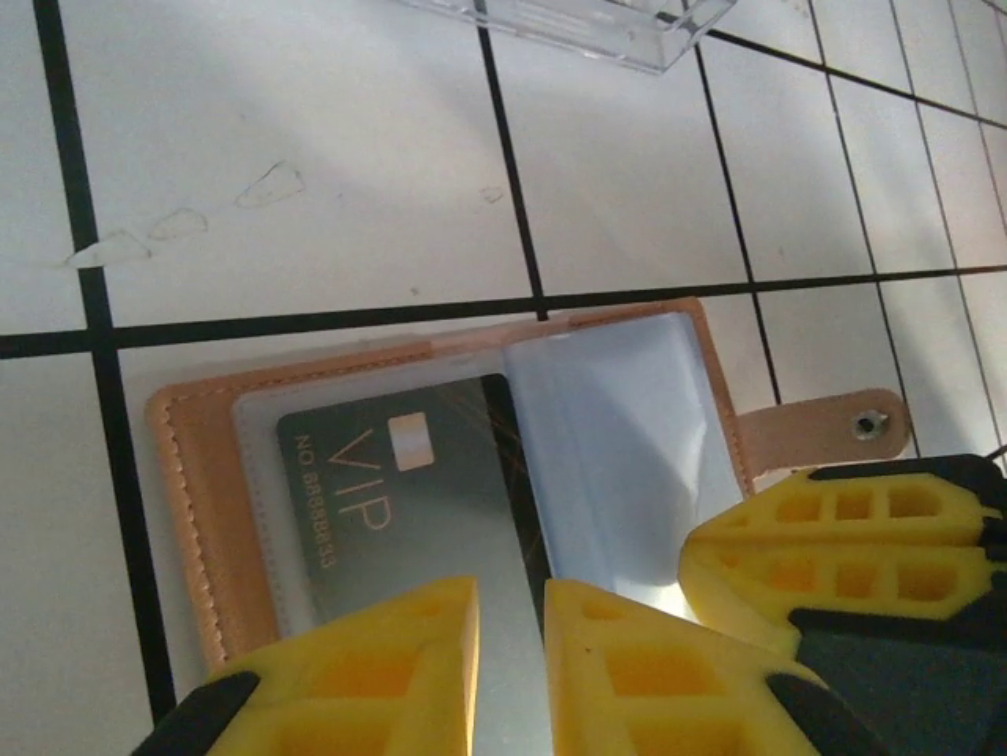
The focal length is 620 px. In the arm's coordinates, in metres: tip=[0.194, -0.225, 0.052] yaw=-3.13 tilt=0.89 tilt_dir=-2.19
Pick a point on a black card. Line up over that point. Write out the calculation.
Black card: at (409, 504)
Spot straight below the gripper: (400, 587)
Gap right in the picture ≈ 0.001 m
Gap up in the picture ≈ 0.016 m
Picture right, in the arm's axes = (cos(yaw), sin(yaw)) = (cos(-3.13), sin(-3.13)) = (-1.000, -0.012)
Picture up, in the arm's axes = (-sin(yaw), cos(yaw)) = (0.012, -1.000)
Move = gap right * picture right + gap up * picture up = 0.001 * (-1.000, -0.012) + 0.016 * (0.012, -1.000) = (-0.001, -0.016) m
New position = tip + move = (0.194, -0.225) + (-0.001, -0.016) = (0.193, -0.241) m
Length of the move = sqrt((-0.001)^2 + (-0.016)^2) = 0.016 m
Already lined up (within 0.02 m)? 0.016 < 0.02, so yes
